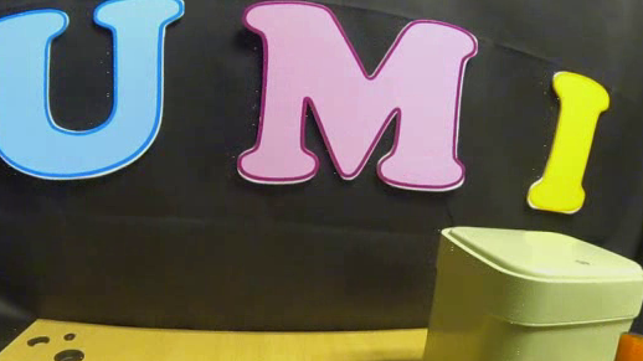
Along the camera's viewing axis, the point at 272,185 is 58.6 centimetres out.
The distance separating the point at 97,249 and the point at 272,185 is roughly 31.0 centimetres.
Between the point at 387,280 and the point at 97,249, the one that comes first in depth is the point at 97,249.
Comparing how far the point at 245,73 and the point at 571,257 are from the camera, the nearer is the point at 571,257.
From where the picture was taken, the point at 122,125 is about 52.1 centimetres away.
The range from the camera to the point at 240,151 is 56.8 centimetres.
